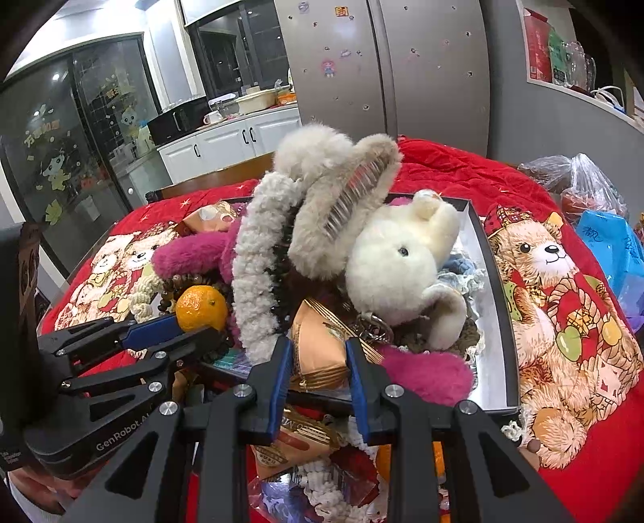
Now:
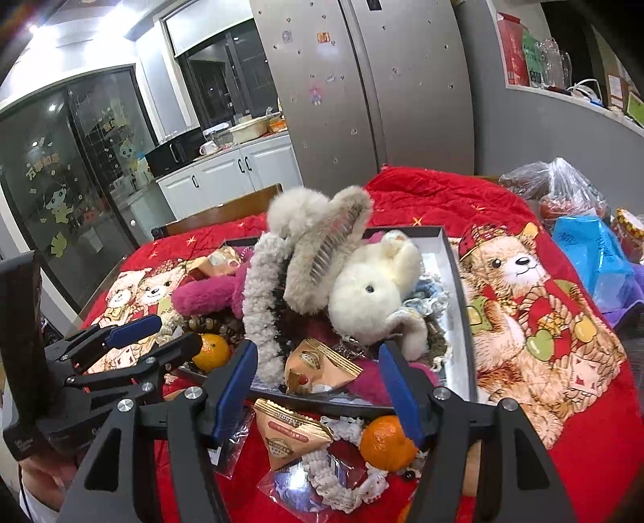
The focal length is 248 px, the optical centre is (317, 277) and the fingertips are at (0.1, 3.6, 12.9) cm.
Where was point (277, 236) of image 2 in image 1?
[286, 176]
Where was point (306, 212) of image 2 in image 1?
[325, 151]
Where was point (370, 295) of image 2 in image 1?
[403, 258]
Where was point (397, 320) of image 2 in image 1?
[435, 295]
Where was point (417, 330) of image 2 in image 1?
[457, 310]
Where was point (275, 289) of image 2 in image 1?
[277, 245]
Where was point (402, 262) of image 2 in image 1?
[440, 224]
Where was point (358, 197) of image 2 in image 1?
[387, 146]
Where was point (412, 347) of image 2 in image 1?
[446, 332]
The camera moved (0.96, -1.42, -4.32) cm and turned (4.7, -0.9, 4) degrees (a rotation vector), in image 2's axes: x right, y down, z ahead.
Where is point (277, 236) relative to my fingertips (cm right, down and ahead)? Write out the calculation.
In image 1: (286, 176)
Lens distortion: too large to triangulate
Depth by eye ≈ 18.0 cm
Right of the camera = (x - centre x) * depth / focal length = (277 - 317) * 18.0 / 248 = -2.9 cm
Down from the camera = (y - centre y) * depth / focal length = (236 - 277) * 18.0 / 248 = -3.0 cm
From the fingertips = (right, down, depth) - fingertips = (-2.9, -3.0, 18.0) - (0.1, 3.6, 12.9) = (-3.0, -6.6, 5.1) cm
Would the fingertips close on that exact spot? no
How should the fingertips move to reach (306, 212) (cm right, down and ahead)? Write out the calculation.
In image 1: (325, 151)
Lens distortion: too large to triangulate
Depth by eye ≈ 17.9 cm
Right of the camera ≈ -0.8 cm
Down from the camera ≈ -4.9 cm
From the fingertips = (right, down, depth) - fingertips = (-0.8, -4.9, 17.9) - (0.1, 3.6, 12.9) = (-0.9, -8.5, 5.0) cm
Would the fingertips close on that exact spot? no
